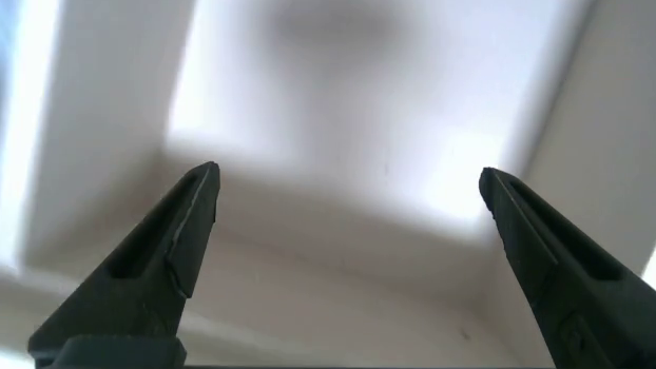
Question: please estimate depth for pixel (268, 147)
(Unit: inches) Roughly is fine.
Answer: 13 inches

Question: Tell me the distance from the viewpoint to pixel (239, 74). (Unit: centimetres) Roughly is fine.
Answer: 31 centimetres

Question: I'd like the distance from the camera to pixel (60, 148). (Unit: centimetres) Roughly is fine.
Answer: 20 centimetres

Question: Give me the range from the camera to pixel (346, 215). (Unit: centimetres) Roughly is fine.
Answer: 33 centimetres

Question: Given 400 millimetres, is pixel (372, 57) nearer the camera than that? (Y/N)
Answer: Y

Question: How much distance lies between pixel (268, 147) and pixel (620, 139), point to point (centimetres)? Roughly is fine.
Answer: 26 centimetres

